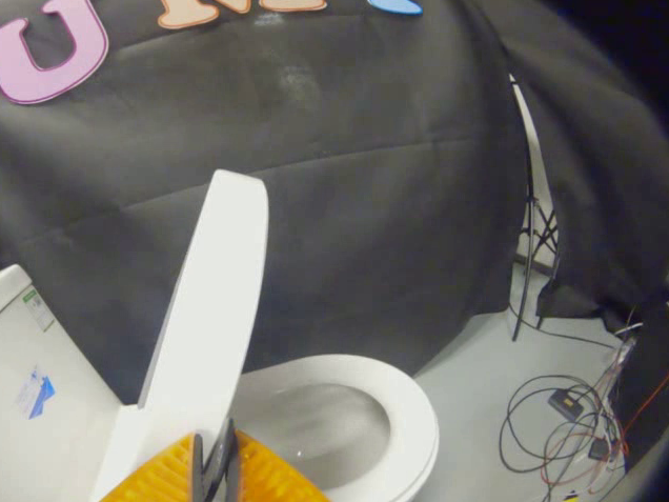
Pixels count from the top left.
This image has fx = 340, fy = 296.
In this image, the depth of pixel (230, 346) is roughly 12 centimetres.
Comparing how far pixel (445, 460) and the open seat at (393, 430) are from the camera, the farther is pixel (445, 460).
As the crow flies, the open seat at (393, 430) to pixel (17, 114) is 91 centimetres.
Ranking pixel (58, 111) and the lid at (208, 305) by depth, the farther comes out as pixel (58, 111).
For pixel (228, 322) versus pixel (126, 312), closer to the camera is pixel (228, 322).
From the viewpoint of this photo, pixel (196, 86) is 56 centimetres away.
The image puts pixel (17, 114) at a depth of 44 centimetres.
